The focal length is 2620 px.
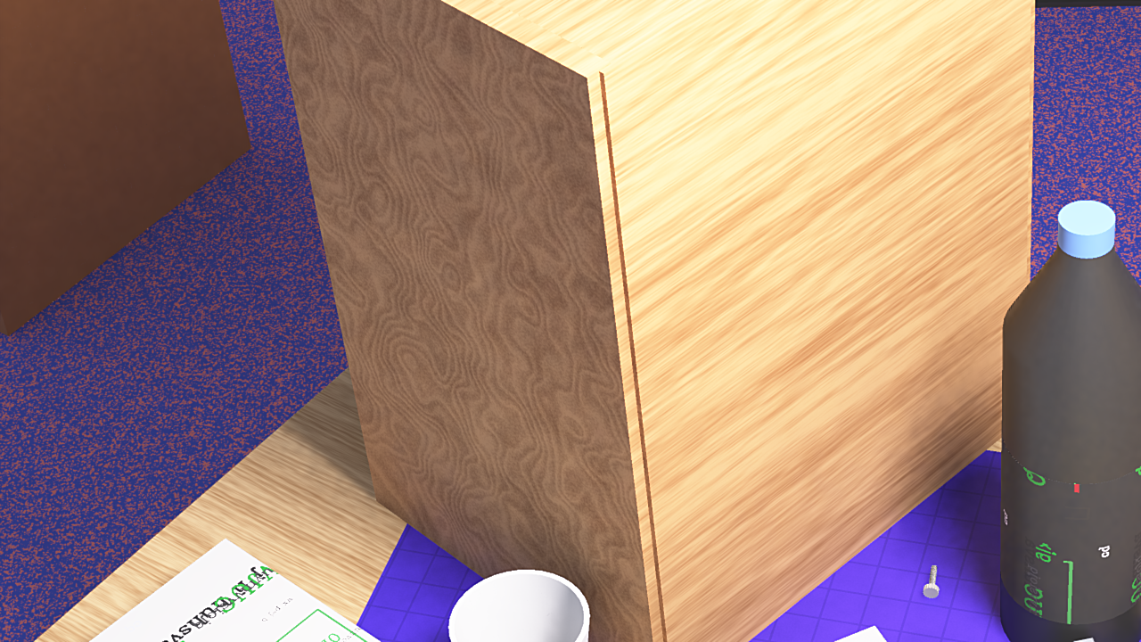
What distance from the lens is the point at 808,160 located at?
56.60 inches

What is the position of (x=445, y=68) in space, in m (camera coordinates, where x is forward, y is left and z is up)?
(1.380, 0.066, 0.133)

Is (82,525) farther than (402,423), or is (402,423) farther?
(82,525)

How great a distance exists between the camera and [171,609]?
160.7 cm

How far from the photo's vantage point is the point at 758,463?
5.032 ft

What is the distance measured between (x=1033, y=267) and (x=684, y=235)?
1610mm

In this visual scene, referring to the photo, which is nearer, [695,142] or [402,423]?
[695,142]

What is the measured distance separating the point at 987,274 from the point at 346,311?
0.398 meters

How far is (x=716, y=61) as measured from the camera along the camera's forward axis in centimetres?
134.2

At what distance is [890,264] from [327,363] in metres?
1.461

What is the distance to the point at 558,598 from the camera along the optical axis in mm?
1555

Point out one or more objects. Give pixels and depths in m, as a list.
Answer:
- bolt [931,588]: 1.620 m

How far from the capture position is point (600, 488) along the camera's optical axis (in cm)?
149.4

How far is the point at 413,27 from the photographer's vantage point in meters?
1.383

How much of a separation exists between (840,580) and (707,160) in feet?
1.247

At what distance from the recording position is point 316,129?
5.012ft

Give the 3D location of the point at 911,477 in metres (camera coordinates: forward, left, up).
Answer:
(1.667, -0.217, -0.100)

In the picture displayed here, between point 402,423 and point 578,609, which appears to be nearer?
point 578,609
